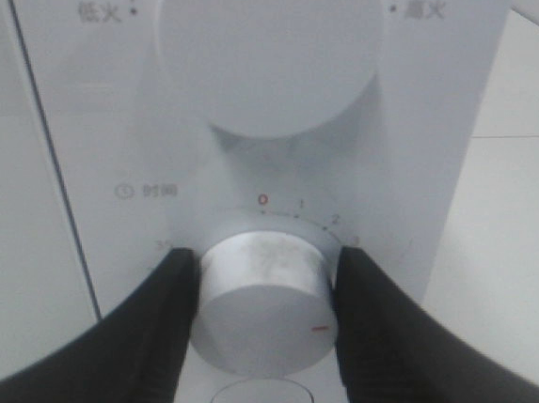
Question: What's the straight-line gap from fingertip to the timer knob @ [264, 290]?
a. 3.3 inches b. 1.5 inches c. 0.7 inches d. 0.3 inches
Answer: c. 0.7 inches

